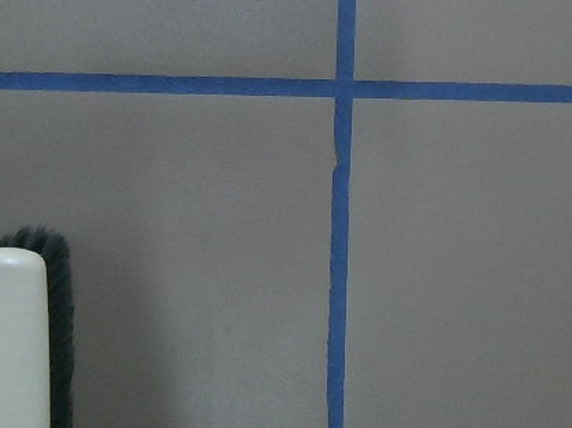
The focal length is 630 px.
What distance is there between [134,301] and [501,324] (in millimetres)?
211

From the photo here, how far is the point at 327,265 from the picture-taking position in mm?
365

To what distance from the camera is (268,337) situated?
0.364 m

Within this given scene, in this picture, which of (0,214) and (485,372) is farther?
(485,372)

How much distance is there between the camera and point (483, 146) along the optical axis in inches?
14.47

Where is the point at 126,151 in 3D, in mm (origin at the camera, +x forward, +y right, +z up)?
(351, -90, 35)

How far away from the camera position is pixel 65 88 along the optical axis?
0.345 meters

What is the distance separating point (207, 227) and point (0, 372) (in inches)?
5.09

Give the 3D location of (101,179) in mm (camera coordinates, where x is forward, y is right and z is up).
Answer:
(350, -104, 19)

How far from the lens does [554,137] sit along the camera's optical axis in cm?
37.1

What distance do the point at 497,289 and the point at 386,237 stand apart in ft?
0.232

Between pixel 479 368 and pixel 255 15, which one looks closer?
pixel 255 15

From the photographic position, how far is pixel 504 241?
0.372 m

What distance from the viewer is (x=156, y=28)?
0.347m

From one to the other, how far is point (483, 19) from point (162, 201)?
0.209 metres

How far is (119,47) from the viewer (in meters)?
0.346

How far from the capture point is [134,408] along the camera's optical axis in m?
0.360

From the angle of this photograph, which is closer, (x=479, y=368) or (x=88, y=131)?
(x=88, y=131)

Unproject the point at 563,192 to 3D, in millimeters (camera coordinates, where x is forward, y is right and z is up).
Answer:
(373, 158, 13)

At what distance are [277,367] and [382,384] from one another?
6.2 cm

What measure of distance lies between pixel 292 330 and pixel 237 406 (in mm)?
54
